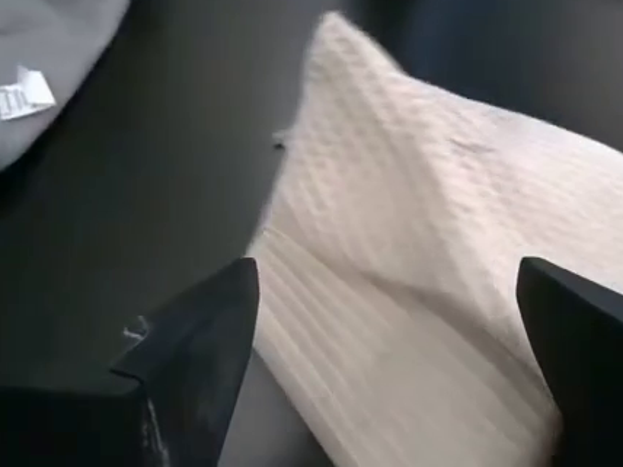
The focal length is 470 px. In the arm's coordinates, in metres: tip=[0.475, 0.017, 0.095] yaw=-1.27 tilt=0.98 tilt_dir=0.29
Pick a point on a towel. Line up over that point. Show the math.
Towel: pixel (444, 264)
Where the gripper would land: (375, 391)
Gap right in the picture ≈ 0.028 m
Gap up in the picture ≈ 0.047 m
Picture right, in the arm's axes = (cos(yaw), sin(yaw)) = (cos(-1.27), sin(-1.27)) = (0.296, -0.955)
Picture up, in the arm's axes = (-sin(yaw), cos(yaw)) = (0.955, 0.296)
Move = gap right * picture right + gap up * picture up = 0.028 * (0.296, -0.955) + 0.047 * (0.955, 0.296) = (0.053, -0.013) m
New position = tip + move = (0.475, 0.017) + (0.053, -0.013) = (0.528, 0.004) m
Distance to move = sqrt(0.053^2 + (-0.013)^2) = 0.055 m
Lined up before moving (within 0.02 m)? 0.055 >= 0.02, so no
